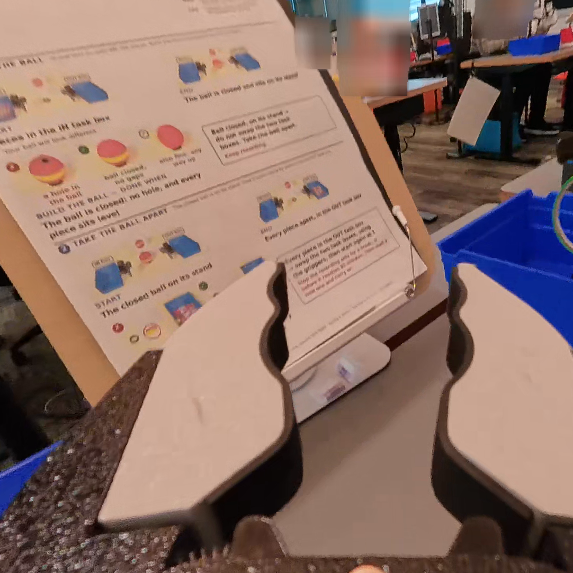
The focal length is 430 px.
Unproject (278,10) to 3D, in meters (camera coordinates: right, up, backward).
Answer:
(0.001, 0.264, -0.427)

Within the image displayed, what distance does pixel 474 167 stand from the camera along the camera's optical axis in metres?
3.197

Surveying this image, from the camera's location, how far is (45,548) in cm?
6.3

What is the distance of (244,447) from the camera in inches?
2.83

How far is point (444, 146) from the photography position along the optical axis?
13.010ft

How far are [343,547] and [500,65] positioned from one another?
3.516 metres

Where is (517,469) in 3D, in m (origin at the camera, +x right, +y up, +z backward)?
(0.037, -0.029, -0.060)

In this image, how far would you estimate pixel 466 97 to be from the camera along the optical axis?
311.4 cm

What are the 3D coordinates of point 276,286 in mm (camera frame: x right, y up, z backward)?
(-1, 0, -117)

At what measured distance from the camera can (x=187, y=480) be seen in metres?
0.068

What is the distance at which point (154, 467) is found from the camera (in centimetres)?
7.1

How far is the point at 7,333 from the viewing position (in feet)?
8.245

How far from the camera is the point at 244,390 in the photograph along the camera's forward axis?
8.3cm
